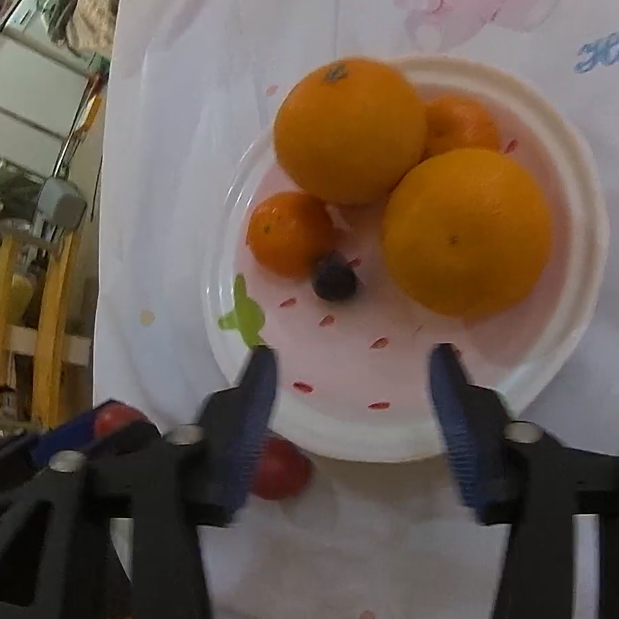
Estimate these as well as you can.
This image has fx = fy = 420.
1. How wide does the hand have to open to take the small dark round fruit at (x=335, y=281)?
The small dark round fruit at (x=335, y=281): about 2.0 centimeters.
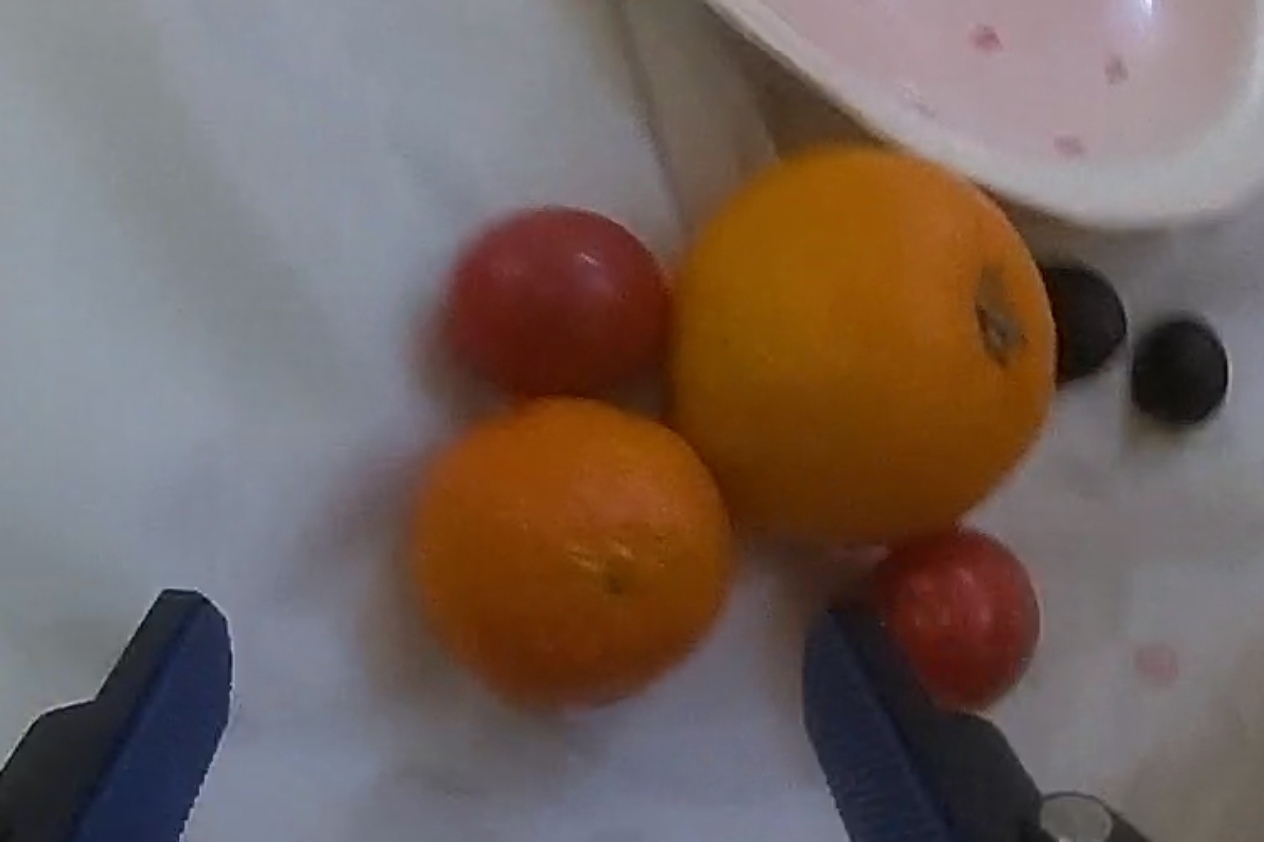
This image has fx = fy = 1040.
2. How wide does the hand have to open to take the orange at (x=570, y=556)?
The orange at (x=570, y=556): about 4.2 centimeters.
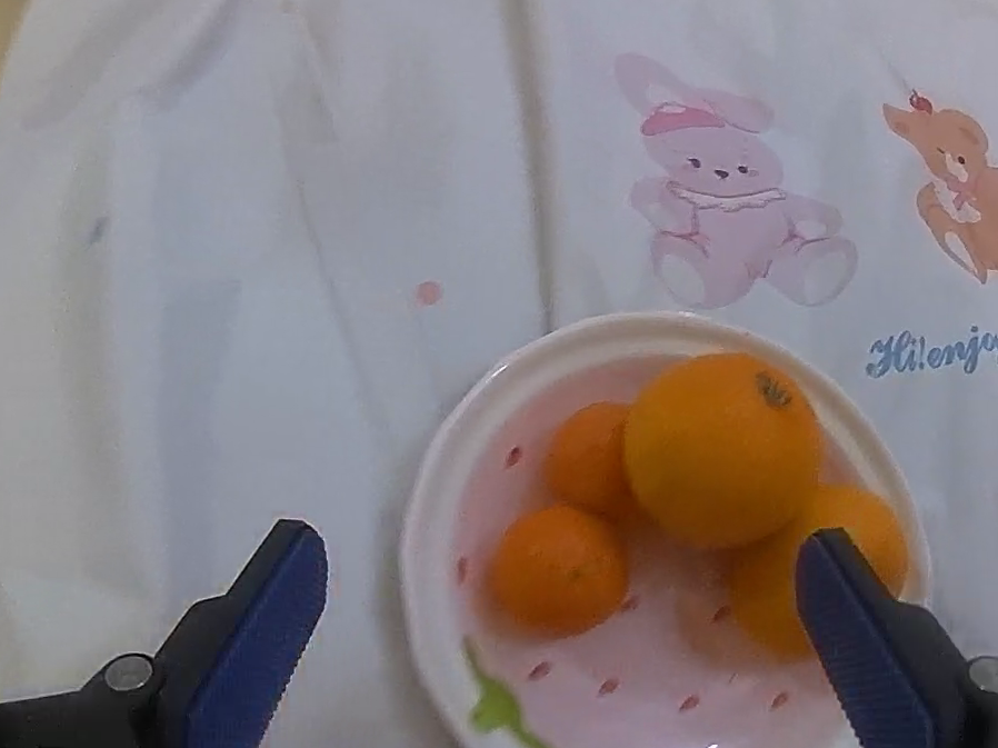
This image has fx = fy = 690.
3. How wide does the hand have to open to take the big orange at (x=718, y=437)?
The big orange at (x=718, y=437): about 6.0 centimeters.
